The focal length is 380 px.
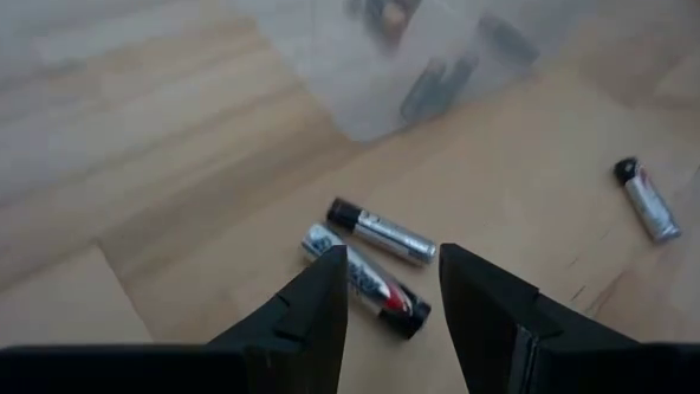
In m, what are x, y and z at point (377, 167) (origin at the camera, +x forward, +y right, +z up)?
(0.172, 0.013, 0.013)

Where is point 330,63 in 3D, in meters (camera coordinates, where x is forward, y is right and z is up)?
(0.206, -0.010, 0.072)

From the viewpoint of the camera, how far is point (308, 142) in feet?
0.568

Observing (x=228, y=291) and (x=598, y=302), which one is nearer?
(x=228, y=291)

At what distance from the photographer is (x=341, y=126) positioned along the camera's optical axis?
18.2 cm

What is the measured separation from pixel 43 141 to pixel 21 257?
5.1 cm

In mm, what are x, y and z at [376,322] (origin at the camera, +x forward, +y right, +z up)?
(134, 9, -44)

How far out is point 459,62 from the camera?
0.225 m

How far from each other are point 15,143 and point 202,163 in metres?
0.071

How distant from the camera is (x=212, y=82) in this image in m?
0.184

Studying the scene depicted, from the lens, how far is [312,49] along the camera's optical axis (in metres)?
0.210

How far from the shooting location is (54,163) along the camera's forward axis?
0.147m

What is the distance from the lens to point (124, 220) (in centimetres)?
14.0

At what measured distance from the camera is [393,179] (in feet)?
0.558

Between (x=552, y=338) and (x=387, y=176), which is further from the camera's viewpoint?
(x=387, y=176)

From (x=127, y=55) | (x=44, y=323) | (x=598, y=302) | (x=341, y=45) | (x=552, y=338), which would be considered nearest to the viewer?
(x=552, y=338)

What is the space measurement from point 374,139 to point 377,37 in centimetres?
8.0

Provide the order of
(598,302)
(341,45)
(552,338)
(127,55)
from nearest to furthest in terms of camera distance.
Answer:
1. (552,338)
2. (598,302)
3. (127,55)
4. (341,45)

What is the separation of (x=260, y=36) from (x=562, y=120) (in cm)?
17.4

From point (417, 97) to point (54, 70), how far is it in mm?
172

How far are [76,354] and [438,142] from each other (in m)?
0.171

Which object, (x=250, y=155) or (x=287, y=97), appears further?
(x=287, y=97)

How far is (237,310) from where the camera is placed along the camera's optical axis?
129mm
